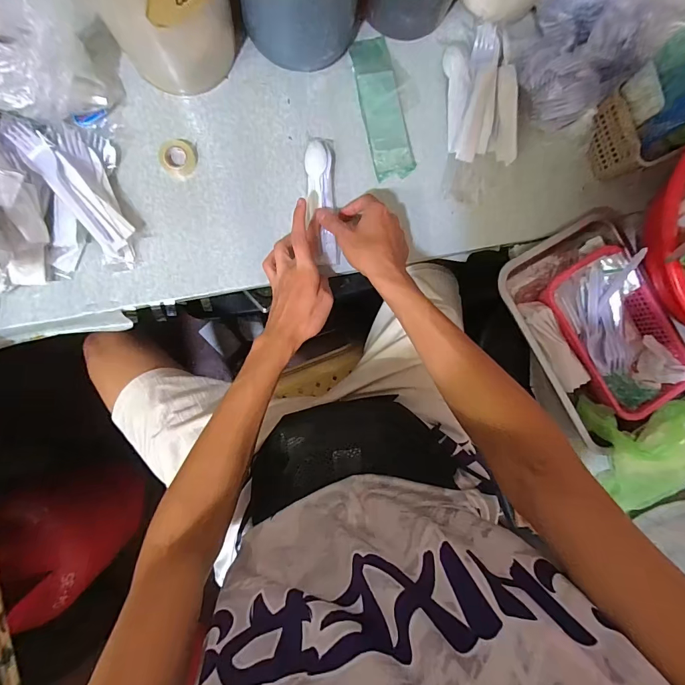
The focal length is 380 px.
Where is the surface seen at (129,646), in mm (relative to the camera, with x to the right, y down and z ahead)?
(-144, 206, 256)

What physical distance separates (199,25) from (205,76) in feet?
0.267

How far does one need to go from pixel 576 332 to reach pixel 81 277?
26.63 inches

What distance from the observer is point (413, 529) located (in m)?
0.313

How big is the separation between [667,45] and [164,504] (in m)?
0.716

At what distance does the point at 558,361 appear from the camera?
0.525 metres

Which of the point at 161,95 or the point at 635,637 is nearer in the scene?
the point at 635,637

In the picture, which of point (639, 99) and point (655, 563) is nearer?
point (655, 563)

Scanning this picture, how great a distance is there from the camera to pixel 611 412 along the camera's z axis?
525 mm

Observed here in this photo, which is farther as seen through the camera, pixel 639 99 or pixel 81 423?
pixel 81 423

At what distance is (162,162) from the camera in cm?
50.3

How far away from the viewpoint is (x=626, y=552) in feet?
0.800

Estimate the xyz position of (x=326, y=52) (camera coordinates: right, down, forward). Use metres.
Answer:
(-0.020, -0.374, 0.488)

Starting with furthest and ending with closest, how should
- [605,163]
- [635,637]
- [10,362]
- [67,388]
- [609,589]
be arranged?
[67,388] → [10,362] → [605,163] → [609,589] → [635,637]

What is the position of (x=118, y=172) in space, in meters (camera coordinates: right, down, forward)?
(-0.295, -0.224, 0.499)

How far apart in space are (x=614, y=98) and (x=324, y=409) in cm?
56.1

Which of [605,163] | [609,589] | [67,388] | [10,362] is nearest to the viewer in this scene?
[609,589]

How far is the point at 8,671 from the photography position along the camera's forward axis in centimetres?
48.2

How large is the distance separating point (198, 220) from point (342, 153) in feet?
0.730

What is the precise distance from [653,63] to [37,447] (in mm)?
1223

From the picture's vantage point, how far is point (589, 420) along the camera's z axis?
1.747 feet

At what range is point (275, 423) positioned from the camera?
19.24 inches

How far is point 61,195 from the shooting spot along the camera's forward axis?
0.463 m
